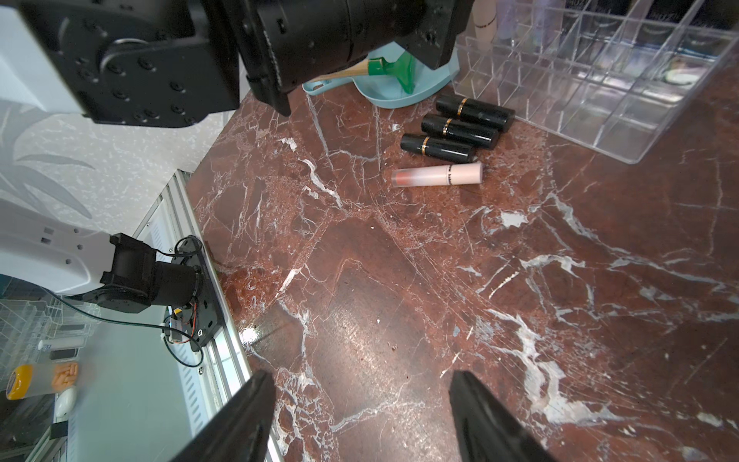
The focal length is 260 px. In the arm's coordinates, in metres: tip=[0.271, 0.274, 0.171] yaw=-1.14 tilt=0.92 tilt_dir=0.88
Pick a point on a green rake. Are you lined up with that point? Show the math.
Green rake: pixel (400, 69)
Spot straight below the gripper: (454, 351)
Gap right in the picture ≈ -0.029 m
Gap up in the picture ≈ 0.308 m
Picture right, in the arm's axes = (cos(yaw), sin(yaw)) = (cos(-1.14), sin(-1.14)) = (0.418, -0.909)
Picture up, in the arm's axes = (-sin(yaw), cos(yaw)) = (0.909, 0.418)
Move = gap right × picture right + gap up × picture up = -0.029 × (0.418, -0.909) + 0.308 × (0.909, 0.418) = (0.268, 0.155) m
Target = tip + move = (0.271, 0.274) + (0.268, 0.155) = (0.539, 0.429) m
Length of the move = √(0.268² + 0.155²) = 0.310 m
Lined up (within 0.02 m)? 0.310 ≥ 0.02, so no
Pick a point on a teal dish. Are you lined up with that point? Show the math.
Teal dish: pixel (435, 86)
Spot straight below the gripper: (454, 351)
Gap right in the picture ≈ 0.011 m (as if seen from straight overhead; perspective puts the point's pixel left of the landing spot)
Gap up in the picture ≈ 0.267 m
Picture right, in the arm's axes = (cos(yaw), sin(yaw)) = (cos(-1.14), sin(-1.14)) = (0.418, -0.909)
Picture up, in the arm's axes = (-sin(yaw), cos(yaw)) = (0.909, 0.418)
Move = gap right × picture right + gap up × picture up = 0.011 × (0.418, -0.909) + 0.267 × (0.909, 0.418) = (0.247, 0.102) m
Target = tip + move = (0.271, 0.274) + (0.247, 0.102) = (0.518, 0.376) m
Length of the move = √(0.247² + 0.102²) = 0.267 m
Lined up (within 0.02 m)? 0.267 ≥ 0.02, so no
